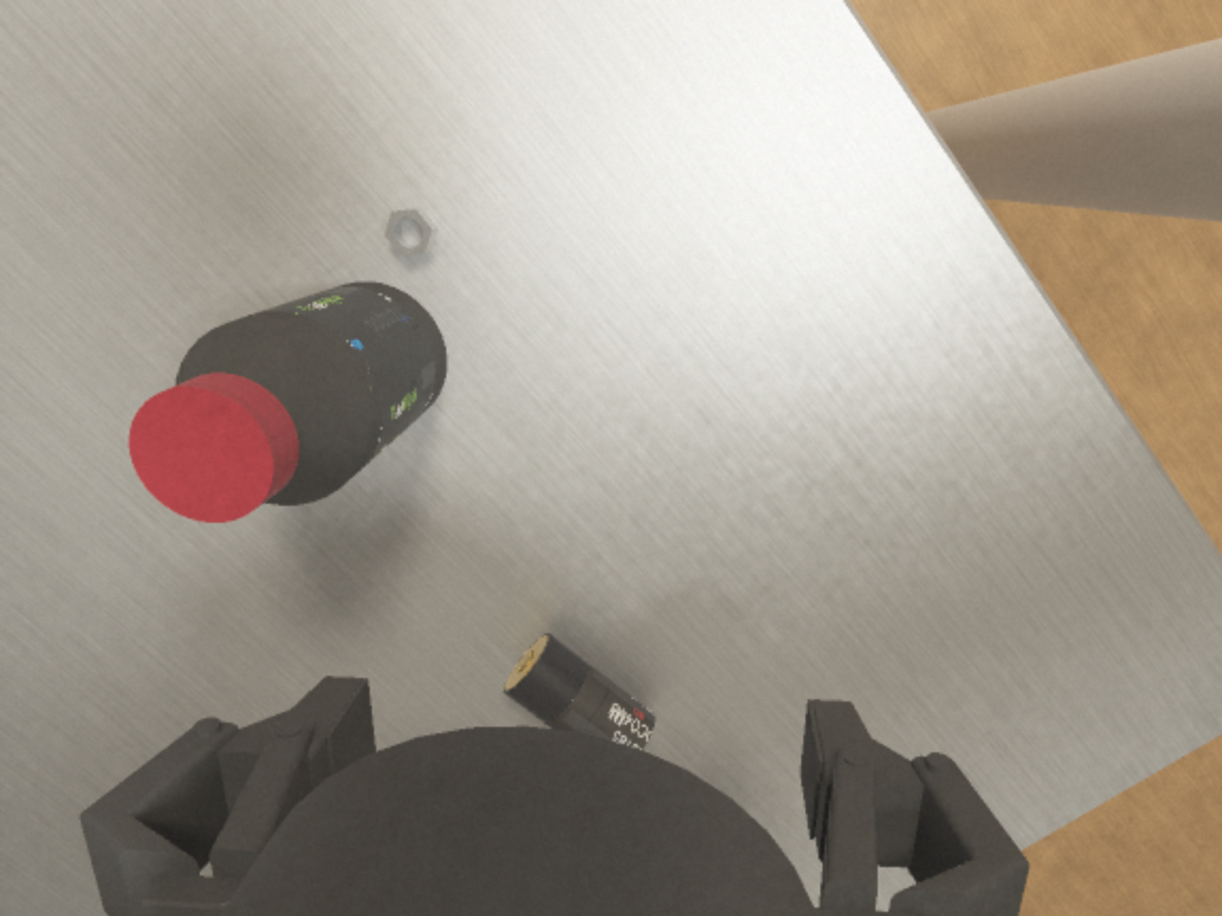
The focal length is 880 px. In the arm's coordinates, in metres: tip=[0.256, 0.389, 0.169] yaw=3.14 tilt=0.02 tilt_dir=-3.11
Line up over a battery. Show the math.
Battery: at (576, 696)
Where the gripper would land: (628, 508)
Offset right in the picture ≈ -0.016 m
Offset up in the picture ≈ -0.061 m
Picture right, in the arm's axes = (cos(yaw), sin(yaw)) = (cos(3.14), sin(3.14)) = (-1.000, 0.002)
Picture up, in the arm's axes = (-sin(yaw), cos(yaw)) = (-0.002, -1.000)
Move = offset right × picture right + offset up × picture up = -0.016 × (-1.000, 0.002) + (-0.061) × (-0.002, -1.000) = (0.016, 0.061) m
New position = tip + move = (0.256, 0.389) + (0.016, 0.061) = (0.272, 0.450) m
Length of the move = √(0.016² + 0.061²) = 0.063 m
Lined up before the move (within 0.02 m)? 0.063 ≥ 0.02, so no
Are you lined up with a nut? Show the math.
Nut: at (398, 236)
Where the gripper would land: (628, 508)
Offset right in the picture ≈ -0.071 m
Offset up in the picture ≈ 0.087 m
Picture right, in the arm's axes = (cos(yaw), sin(yaw)) = (cos(3.14), sin(3.14)) = (-1.000, 0.002)
Picture up, in the arm's axes = (-sin(yaw), cos(yaw)) = (-0.002, -1.000)
Move = offset right × picture right + offset up × picture up = -0.071 × (-1.000, 0.002) + 0.087 × (-0.002, -1.000) = (0.071, -0.087) m
New position = tip + move = (0.256, 0.389) + (0.071, -0.087) = (0.327, 0.302) m
Length of the move = √(0.071² + (-0.087)²) = 0.112 m
Lined up (within 0.02 m)? 0.112 ≥ 0.02, so no
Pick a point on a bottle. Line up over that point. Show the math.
Bottle: at (287, 402)
Where the gripper would land: (628, 508)
Offset right in the picture ≈ -0.070 m
Offset up in the picture ≈ 0.058 m
Picture right, in the arm's axes = (cos(yaw), sin(yaw)) = (cos(3.14), sin(3.14)) = (-1.000, 0.002)
Picture up, in the arm's axes = (-sin(yaw), cos(yaw)) = (-0.002, -1.000)
Move = offset right × picture right + offset up × picture up = -0.070 × (-1.000, 0.002) + 0.058 × (-0.002, -1.000) = (0.070, -0.058) m
New position = tip + move = (0.256, 0.389) + (0.070, -0.058) = (0.326, 0.331) m
Length of the move = √(0.070² + (-0.058)²) = 0.091 m
Lined up before the move (within 0.02 m)? 0.091 ≥ 0.02, so no
